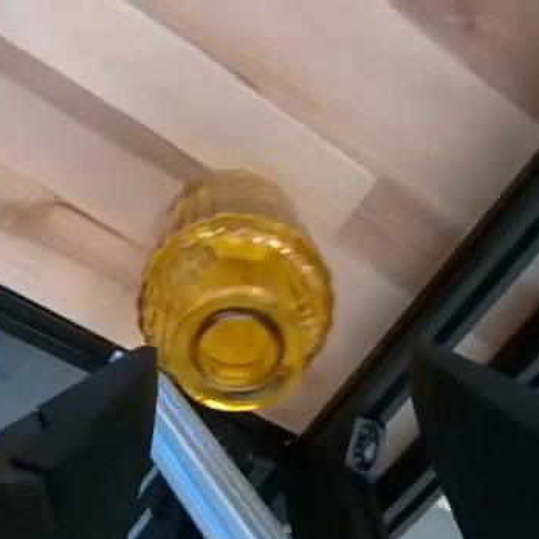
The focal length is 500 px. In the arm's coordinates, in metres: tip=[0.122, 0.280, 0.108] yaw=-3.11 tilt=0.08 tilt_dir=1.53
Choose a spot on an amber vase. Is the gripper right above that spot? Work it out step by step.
Amber vase: pixel (234, 291)
Where the gripper would land: (278, 312)
Offset right in the image ≈ -0.012 m
Offset up in the image ≈ 0.006 m
Image right, in the arm's axes = (cos(yaw), sin(yaw)) = (cos(-3.11), sin(-3.11)) = (-1.000, -0.032)
Image up, in the arm's axes = (-sin(yaw), cos(yaw)) = (0.032, -1.000)
Move = offset right * image right + offset up * image up = -0.012 * (-1.000, -0.032) + 0.006 * (0.032, -1.000) = (0.012, -0.006) m
Target = tip + move = (0.122, 0.280) + (0.012, -0.006) = (0.134, 0.274) m
Distance to move = sqrt(0.012^2 + (-0.006)^2) = 0.013 m
Lined up (within 0.02 m)? 0.013 < 0.02, so yes
